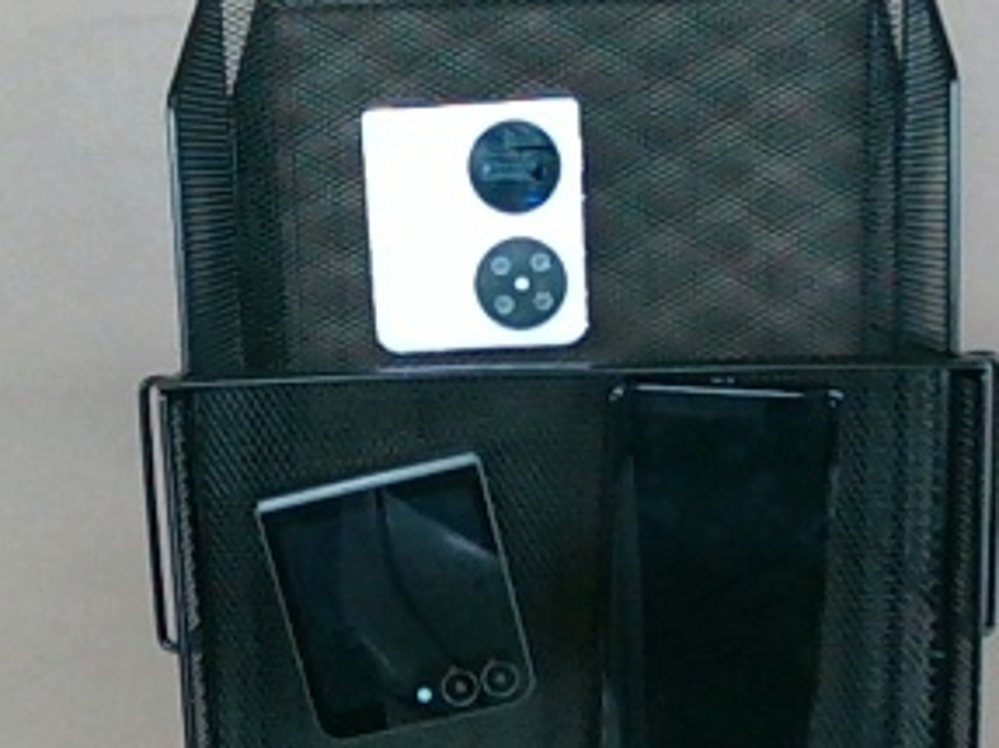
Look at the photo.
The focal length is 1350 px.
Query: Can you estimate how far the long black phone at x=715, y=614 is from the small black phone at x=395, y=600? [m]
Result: 0.104
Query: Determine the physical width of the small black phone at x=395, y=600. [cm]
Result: 7.1
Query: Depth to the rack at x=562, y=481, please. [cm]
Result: 43.2
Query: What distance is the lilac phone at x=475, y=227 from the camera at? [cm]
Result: 46.3
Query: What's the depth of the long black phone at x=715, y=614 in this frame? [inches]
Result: 17.2
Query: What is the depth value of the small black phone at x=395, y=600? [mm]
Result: 425
